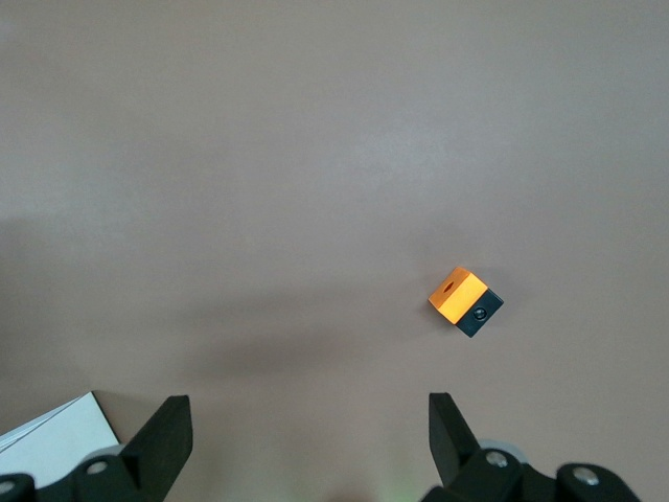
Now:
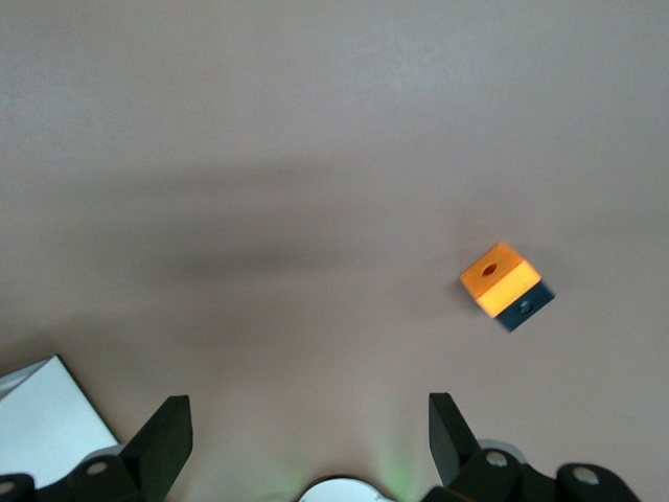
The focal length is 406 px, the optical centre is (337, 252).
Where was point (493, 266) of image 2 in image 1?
[452, 283]
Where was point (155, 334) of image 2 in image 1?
[173, 367]
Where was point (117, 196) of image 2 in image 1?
[148, 250]
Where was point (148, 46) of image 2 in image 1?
[175, 138]
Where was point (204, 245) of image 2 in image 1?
[215, 285]
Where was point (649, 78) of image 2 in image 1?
[548, 130]
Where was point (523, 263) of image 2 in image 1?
[471, 274]
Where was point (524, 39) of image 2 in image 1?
[447, 110]
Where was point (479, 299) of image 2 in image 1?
[440, 309]
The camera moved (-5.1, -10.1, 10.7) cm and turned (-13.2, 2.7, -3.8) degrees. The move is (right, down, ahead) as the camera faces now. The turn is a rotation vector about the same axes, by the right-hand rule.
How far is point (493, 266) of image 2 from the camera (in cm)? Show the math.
Same point in image 1: (452, 283)
Lens distortion: small
Without the rotation = (452, 283) rotated by (13.2, -2.7, 3.8) degrees = (433, 196)
Disparity in y = 196 − 266 = -70 px
Pixels from centre = 196 − 252 = -56 px
Depth = (focal length × move down − pixels from centre × move ahead) / disparity = (406 × (-10.1) − (-56) × 10.7) / (-70) = (-4100.6 − (-599.2)) / (-70) = -3501.4 / (-70) = 50.0 cm
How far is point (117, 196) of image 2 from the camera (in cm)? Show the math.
Same point in image 1: (148, 250)
Lens distortion: small
Without the rotation = (148, 250) rotated by (13.2, -2.7, 3.8) degrees = (121, 139)
Disparity in y = 139 − 196 = -57 px
Pixels from centre = 139 − 252 = -113 px
Depth = (focal length × move down − pixels from centre × move ahead) / disparity = (406 × (-10.1) − (-113) × 10.7) / (-57) = (-4100.6 − (-1209.1)) / (-57) = -2891.5 / (-57) = 50.7 cm
